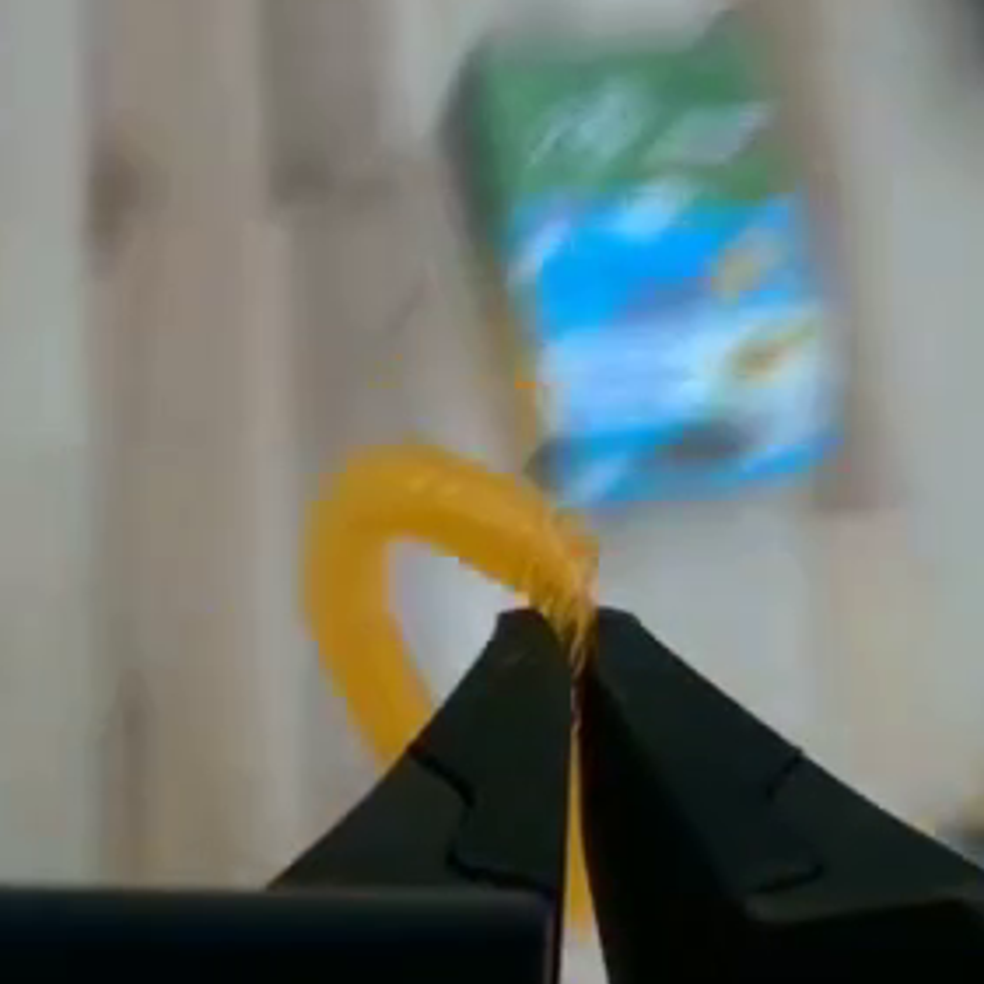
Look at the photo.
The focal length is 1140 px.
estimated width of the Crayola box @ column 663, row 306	80 mm.
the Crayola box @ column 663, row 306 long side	115 mm.
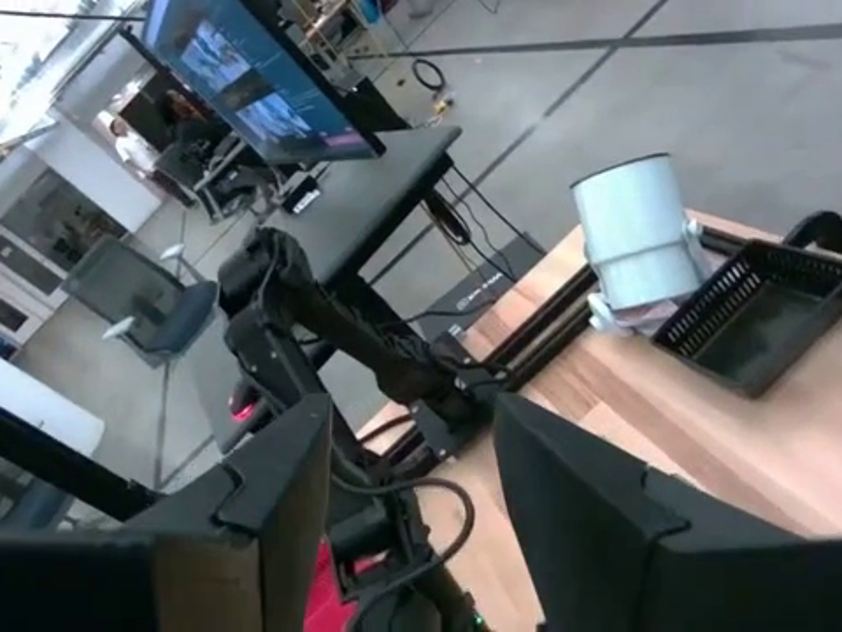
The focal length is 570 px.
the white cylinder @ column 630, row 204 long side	151 mm.
